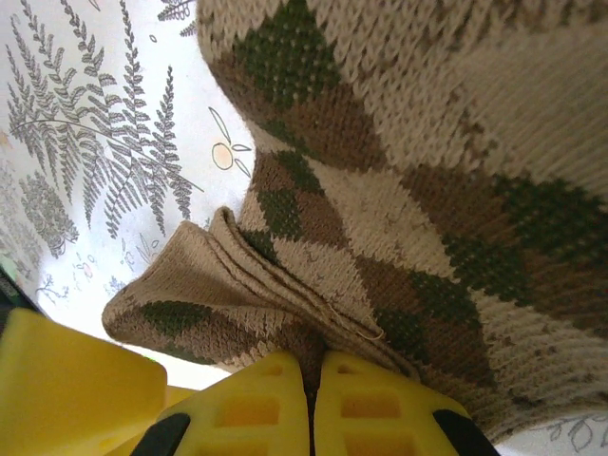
how far is the hand from the argyle sock at (408, 190) at the finger tips
[centimetres] A rough figure will do. Spell it out.
Five centimetres
